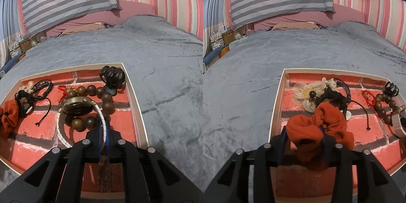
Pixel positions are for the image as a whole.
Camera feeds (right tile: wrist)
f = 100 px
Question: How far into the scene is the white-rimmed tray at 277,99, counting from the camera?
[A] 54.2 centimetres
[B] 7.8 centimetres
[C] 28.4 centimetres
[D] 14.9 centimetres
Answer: [D] 14.9 centimetres

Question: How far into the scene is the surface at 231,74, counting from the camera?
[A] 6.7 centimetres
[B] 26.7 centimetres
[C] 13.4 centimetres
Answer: [B] 26.7 centimetres

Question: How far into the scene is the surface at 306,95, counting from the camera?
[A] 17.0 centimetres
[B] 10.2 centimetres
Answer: [A] 17.0 centimetres

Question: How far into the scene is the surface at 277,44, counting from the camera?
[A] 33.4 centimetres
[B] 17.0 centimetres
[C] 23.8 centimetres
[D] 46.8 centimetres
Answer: [D] 46.8 centimetres

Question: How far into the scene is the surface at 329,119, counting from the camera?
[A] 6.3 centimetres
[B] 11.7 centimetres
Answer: [B] 11.7 centimetres

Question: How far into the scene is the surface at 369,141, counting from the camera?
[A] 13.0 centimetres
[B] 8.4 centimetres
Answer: [A] 13.0 centimetres

